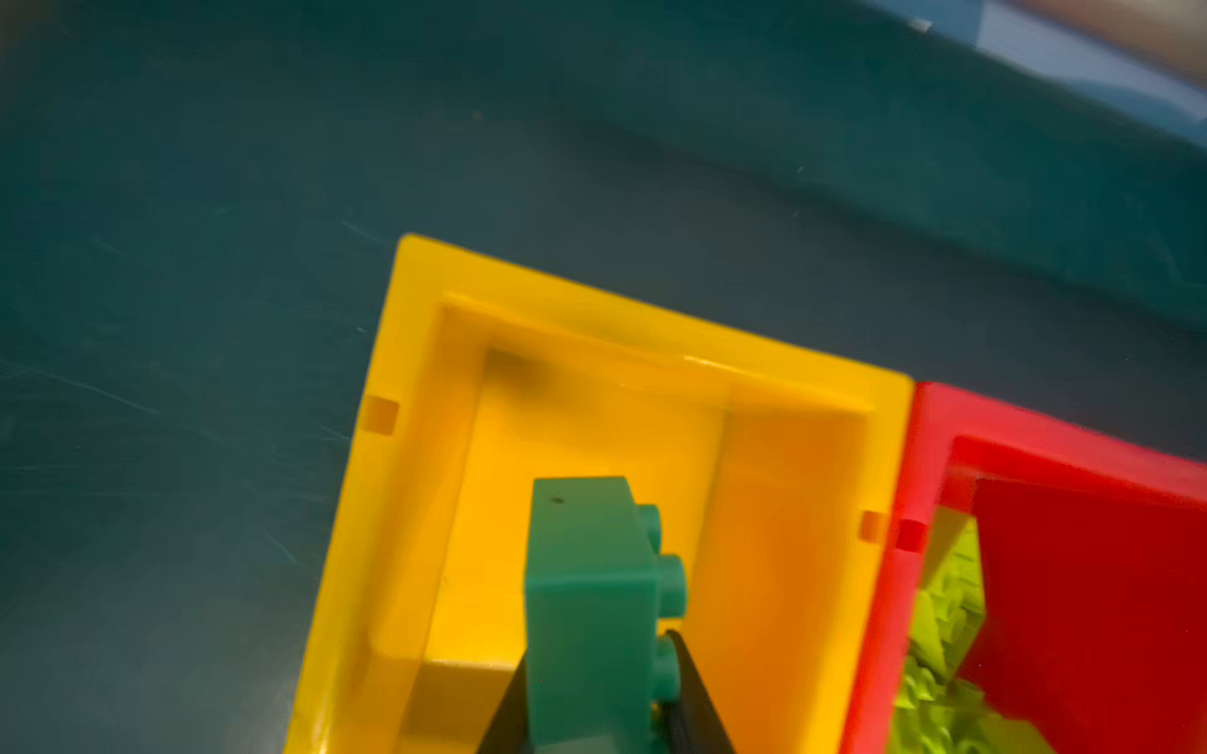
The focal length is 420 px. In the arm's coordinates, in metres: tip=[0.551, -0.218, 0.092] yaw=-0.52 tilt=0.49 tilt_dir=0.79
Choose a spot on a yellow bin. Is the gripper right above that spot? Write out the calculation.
Yellow bin: pixel (530, 375)
Going straight down, the gripper lands at: (593, 644)
Error right in the image ≈ -0.015 m
Error up in the image ≈ 0.060 m
Image right, in the arm's axes = (cos(yaw), sin(yaw)) = (cos(-0.52), sin(-0.52)) = (0.868, -0.497)
Image up, in the arm's axes = (-sin(yaw), cos(yaw)) = (0.497, 0.868)
Move = error right * image right + error up * image up = -0.015 * (0.868, -0.497) + 0.060 * (0.497, 0.868) = (0.017, 0.060) m
New position = tip + move = (0.551, -0.218) + (0.017, 0.060) = (0.568, -0.158) m
Distance to move = sqrt(0.017^2 + 0.060^2) = 0.062 m
Lined up (within 0.02 m)? 0.062 >= 0.02, so no
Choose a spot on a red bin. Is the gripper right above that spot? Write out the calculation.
Red bin: pixel (1087, 658)
Going straight down, the gripper lands at: (593, 644)
Error right in the image ≈ 0.165 m
Error up in the image ≈ -0.027 m
Image right, in the arm's axes = (cos(yaw), sin(yaw)) = (cos(-0.52), sin(-0.52)) = (0.868, -0.497)
Image up, in the arm's axes = (-sin(yaw), cos(yaw)) = (0.497, 0.868)
Move = error right * image right + error up * image up = 0.165 * (0.868, -0.497) + (-0.027) * (0.497, 0.868) = (0.130, -0.105) m
New position = tip + move = (0.551, -0.218) + (0.130, -0.105) = (0.681, -0.323) m
Distance to move = sqrt(0.130^2 + (-0.105)^2) = 0.167 m
Lined up (within 0.02 m)? 0.167 >= 0.02, so no
